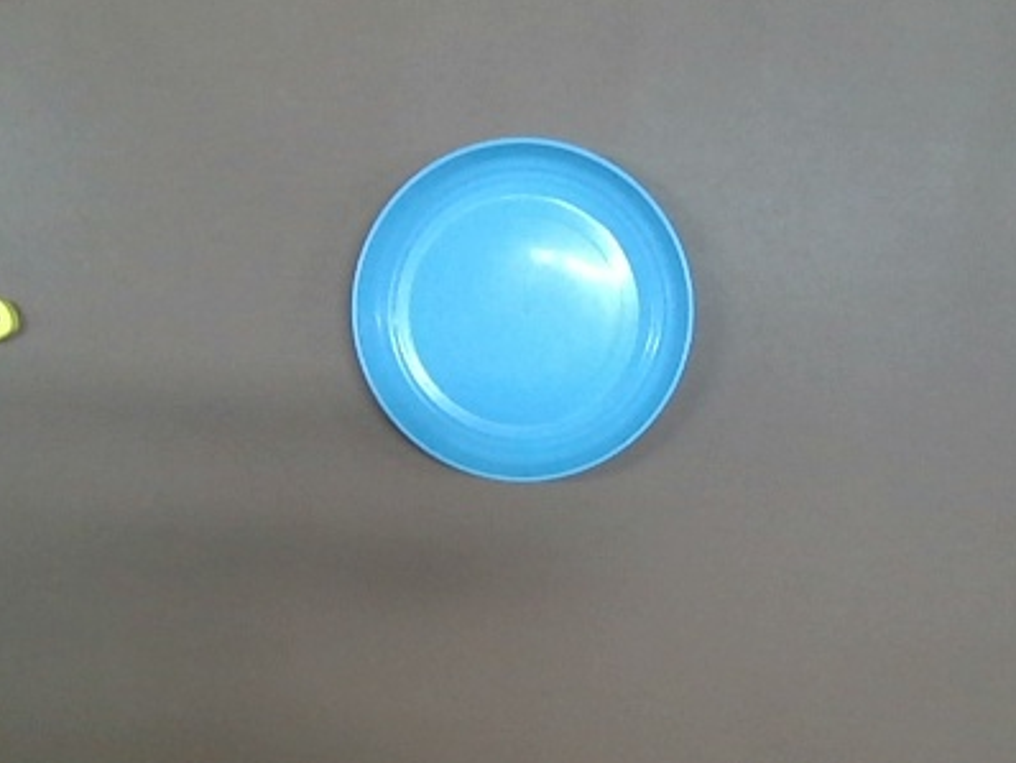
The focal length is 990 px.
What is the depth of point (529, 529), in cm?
61.0
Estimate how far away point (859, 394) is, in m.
0.59
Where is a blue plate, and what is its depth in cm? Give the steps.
Position in the image: (522, 279)
Edges: (523, 139), (523, 481)
Span in the image = 481 - 139 = 342 px
Real span ~ 19.6 cm
Depth = focal length * real span / span in the image = 990 * 19.6 / 342 = 56.7 cm
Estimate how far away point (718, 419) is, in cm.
59.7
